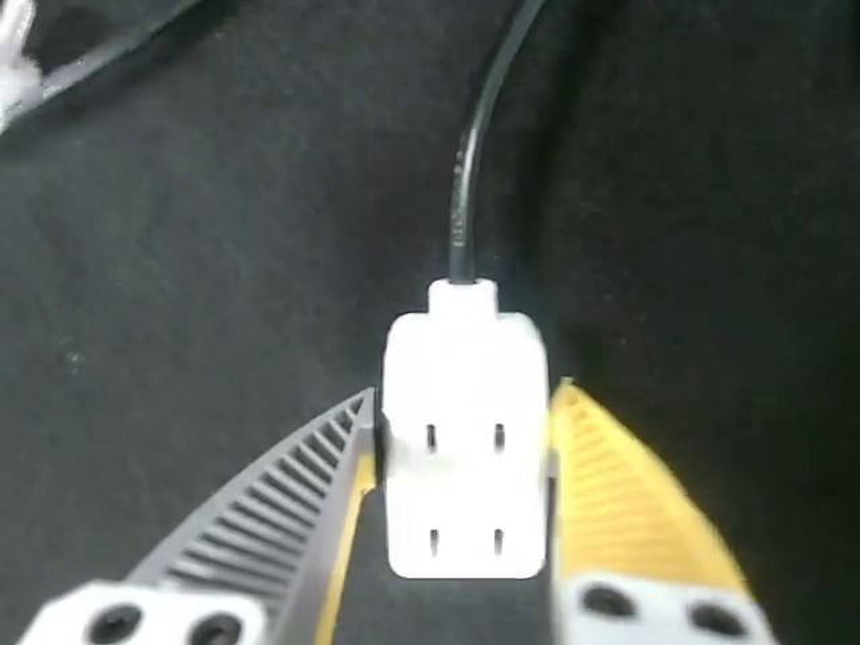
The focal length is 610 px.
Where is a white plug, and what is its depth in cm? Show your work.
Location: (464, 370)
Edge pixels: (464, 285), (464, 577)
Size in pixels = 577 − 285 = 292 px
Real size ≈ 5.4 cm
Depth = focal length × real size ÷ size in pixels = 610 × 5.4 ÷ 292 = 11.3 cm
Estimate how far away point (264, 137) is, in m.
0.127
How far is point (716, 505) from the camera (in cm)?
12.7
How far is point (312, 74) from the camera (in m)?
0.124
